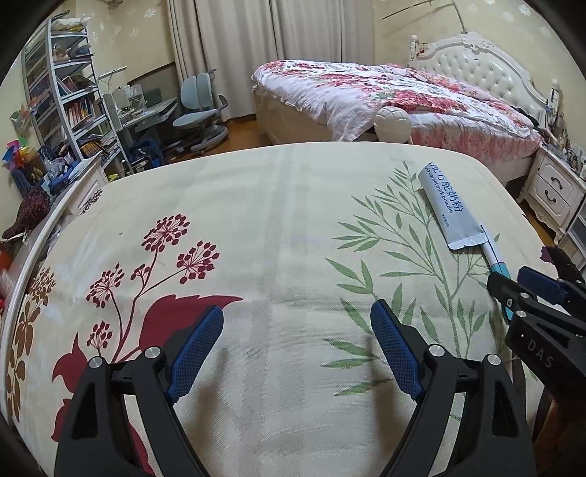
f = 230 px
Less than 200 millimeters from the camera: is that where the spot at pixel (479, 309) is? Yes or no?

yes

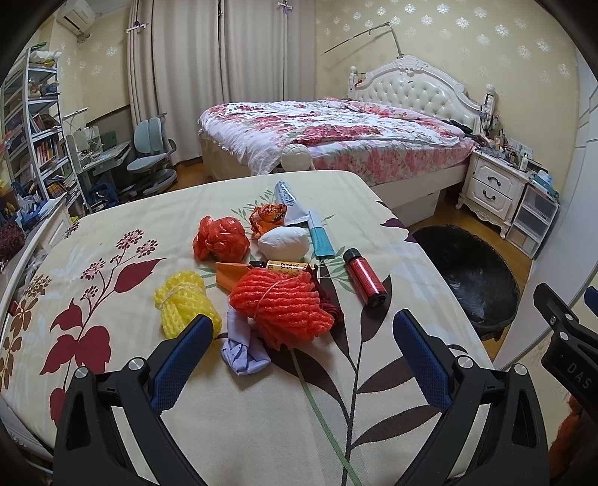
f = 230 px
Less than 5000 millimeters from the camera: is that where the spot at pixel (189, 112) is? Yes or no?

yes

